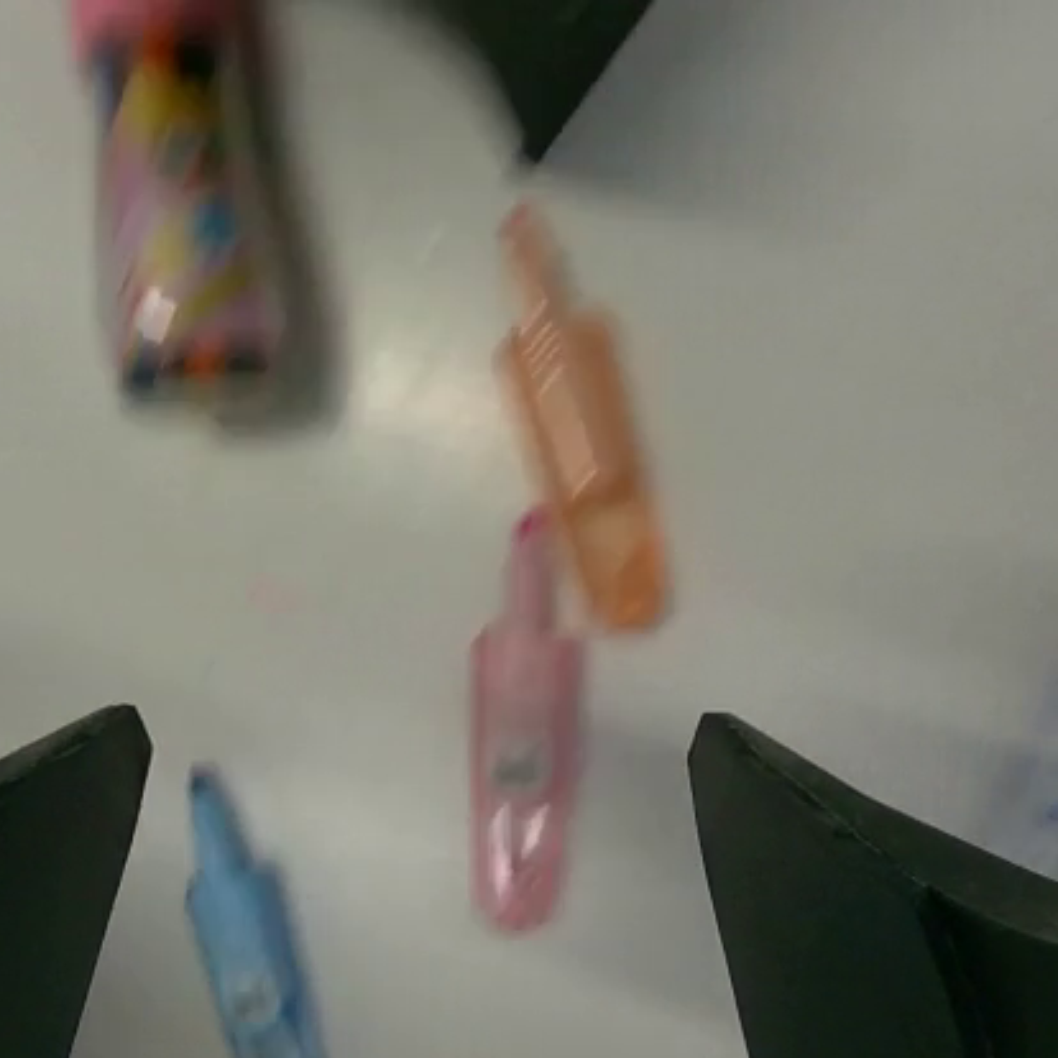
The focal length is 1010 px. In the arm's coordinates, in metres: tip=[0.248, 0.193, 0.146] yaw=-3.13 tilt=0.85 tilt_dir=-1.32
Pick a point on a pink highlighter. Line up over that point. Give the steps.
Pink highlighter: pixel (527, 665)
Going straight down, the gripper lands at: (552, 654)
Offset right in the image ~ -0.006 m
Offset up in the image ~ -0.003 m
Image right, in the arm's axes = (cos(yaw), sin(yaw)) = (cos(-3.13), sin(-3.13)) = (-1.000, -0.012)
Image up, in the arm's axes = (-sin(yaw), cos(yaw)) = (0.012, -1.000)
Move = offset right * image right + offset up * image up = -0.006 * (-1.000, -0.012) + (-0.003) * (0.012, -1.000) = (0.006, 0.003) m
Goal = tip + move = (0.248, 0.193) + (0.006, 0.003) = (0.254, 0.196) m
Length of the move = sqrt(0.006**2 + 0.003**2) = 0.007 m
Lined up already (within 0.02 m)? 0.007 < 0.02, so yes
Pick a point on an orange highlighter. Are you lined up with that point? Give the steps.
Orange highlighter: pixel (558, 359)
Going straight down, the gripper lands at: (552, 654)
Offset right in the image ~ 0.003 m
Offset up in the image ~ 0.076 m
Image right, in the arm's axes = (cos(yaw), sin(yaw)) = (cos(-3.13), sin(-3.13)) = (-1.000, -0.012)
Image up, in the arm's axes = (-sin(yaw), cos(yaw)) = (0.012, -1.000)
Move = offset right * image right + offset up * image up = 0.003 * (-1.000, -0.012) + 0.076 * (0.012, -1.000) = (-0.002, -0.076) m
Goal = tip + move = (0.248, 0.193) + (-0.002, -0.076) = (0.246, 0.117) m
Length of the move = sqrt((-0.002)**2 + (-0.076)**2) = 0.076 m
Lined up (within 0.02 m)? 0.076 >= 0.02, so no
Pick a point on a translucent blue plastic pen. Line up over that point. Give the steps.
Translucent blue plastic pen: pixel (233, 900)
Going straight down, the gripper lands at: (552, 654)
Offset right in the image ~ -0.092 m
Offset up in the image ~ -0.074 m
Image right, in the arm's axes = (cos(yaw), sin(yaw)) = (cos(-3.13), sin(-3.13)) = (-1.000, -0.012)
Image up, in the arm's axes = (-sin(yaw), cos(yaw)) = (0.012, -1.000)
Move = offset right * image right + offset up * image up = -0.092 * (-1.000, -0.012) + (-0.074) * (0.012, -1.000) = (0.091, 0.075) m
Goal = tip + move = (0.248, 0.193) + (0.091, 0.075) = (0.339, 0.268) m
Length of the move = sqrt(0.091**2 + 0.075**2) = 0.118 m
Lined up already (within 0.02 m)? 0.118 >= 0.02, so no
